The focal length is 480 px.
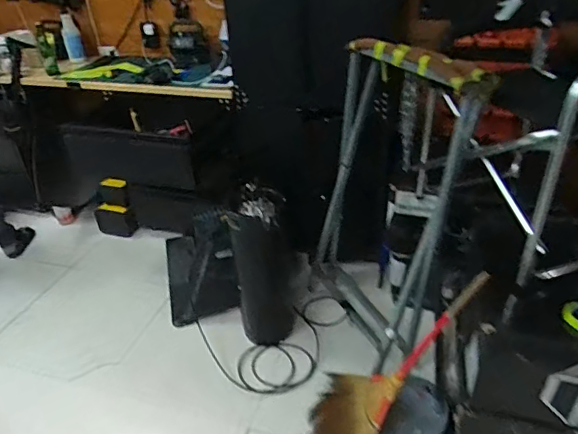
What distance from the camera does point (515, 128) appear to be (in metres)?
2.13

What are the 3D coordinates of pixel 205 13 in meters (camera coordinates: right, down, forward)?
(-0.440, -1.068, 2.510)

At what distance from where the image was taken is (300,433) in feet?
5.27

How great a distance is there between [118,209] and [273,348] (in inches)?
52.92

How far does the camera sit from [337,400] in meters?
1.63

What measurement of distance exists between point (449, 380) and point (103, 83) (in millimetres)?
1938

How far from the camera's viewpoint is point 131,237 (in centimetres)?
259.1

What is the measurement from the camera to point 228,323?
2.06 m

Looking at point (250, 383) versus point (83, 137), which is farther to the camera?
point (83, 137)

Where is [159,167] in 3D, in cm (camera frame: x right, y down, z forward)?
(-60.6, -23.3, 223.0)

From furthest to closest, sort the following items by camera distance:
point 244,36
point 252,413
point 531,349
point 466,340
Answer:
point 244,36 → point 252,413 → point 466,340 → point 531,349

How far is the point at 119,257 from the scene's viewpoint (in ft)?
8.31

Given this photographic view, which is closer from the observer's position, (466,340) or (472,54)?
(466,340)

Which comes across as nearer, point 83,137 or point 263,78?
point 263,78

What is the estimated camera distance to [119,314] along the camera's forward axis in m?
2.18

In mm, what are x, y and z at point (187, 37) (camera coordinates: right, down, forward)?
(-534, -945, 2517)

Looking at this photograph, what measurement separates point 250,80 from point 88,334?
1316 millimetres

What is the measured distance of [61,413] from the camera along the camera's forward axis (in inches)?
70.48

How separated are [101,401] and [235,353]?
0.53 m

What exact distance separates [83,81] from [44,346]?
123.2 cm

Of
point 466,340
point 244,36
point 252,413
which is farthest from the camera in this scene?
point 244,36

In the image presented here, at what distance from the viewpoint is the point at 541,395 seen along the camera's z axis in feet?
4.05

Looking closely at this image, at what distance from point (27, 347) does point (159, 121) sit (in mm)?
1135
